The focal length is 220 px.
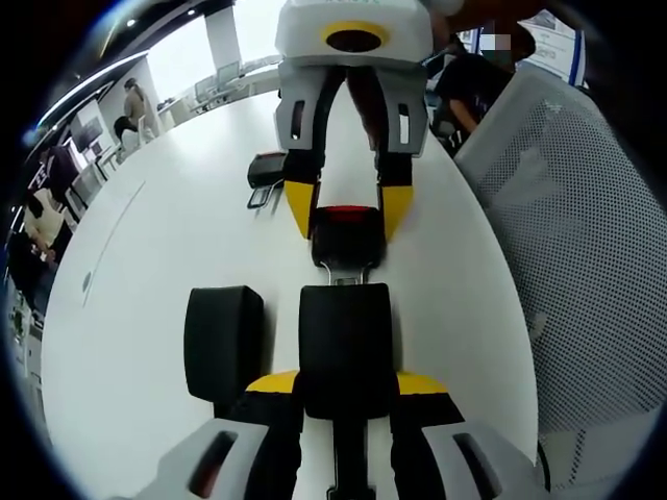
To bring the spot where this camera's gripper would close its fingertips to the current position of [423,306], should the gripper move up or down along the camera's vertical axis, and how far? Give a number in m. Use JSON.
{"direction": "up", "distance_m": 0.030}

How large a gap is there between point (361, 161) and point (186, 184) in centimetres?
25.4

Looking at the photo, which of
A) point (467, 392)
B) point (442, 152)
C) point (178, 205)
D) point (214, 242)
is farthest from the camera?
point (442, 152)

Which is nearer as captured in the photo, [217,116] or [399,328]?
[399,328]

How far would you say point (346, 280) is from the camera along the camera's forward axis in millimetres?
156

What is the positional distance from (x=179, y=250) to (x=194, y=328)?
0.389ft

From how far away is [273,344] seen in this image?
14.0 cm

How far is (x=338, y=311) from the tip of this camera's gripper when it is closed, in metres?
0.04

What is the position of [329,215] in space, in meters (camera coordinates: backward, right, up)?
(-0.165, -0.011, 0.039)

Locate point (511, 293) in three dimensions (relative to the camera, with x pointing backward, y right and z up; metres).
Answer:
(-0.149, 0.142, -0.023)

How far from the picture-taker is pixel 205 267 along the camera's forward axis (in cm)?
17.4

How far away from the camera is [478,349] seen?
0.13 m

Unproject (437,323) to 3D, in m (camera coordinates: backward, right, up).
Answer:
(-0.143, 0.065, -0.040)

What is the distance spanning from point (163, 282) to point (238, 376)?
0.463 feet

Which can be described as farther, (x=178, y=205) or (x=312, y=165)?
(x=178, y=205)

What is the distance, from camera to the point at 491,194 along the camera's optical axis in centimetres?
21.1

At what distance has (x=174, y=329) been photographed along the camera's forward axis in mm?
144

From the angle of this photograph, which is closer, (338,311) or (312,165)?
(338,311)

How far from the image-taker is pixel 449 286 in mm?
156

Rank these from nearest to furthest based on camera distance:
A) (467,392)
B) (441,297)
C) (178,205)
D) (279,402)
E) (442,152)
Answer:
(279,402), (467,392), (441,297), (178,205), (442,152)

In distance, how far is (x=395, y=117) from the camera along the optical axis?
0.390ft

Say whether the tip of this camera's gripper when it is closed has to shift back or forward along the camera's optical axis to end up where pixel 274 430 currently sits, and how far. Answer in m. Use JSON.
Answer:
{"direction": "back", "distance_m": 0.058}

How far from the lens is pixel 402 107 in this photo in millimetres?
115

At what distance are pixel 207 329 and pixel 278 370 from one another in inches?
2.09

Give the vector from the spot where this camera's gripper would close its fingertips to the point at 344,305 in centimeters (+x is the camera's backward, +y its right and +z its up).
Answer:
(-0.3, -0.3, 3.7)

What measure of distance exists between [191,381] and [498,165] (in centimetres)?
35.1

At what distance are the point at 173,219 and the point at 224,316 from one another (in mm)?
191
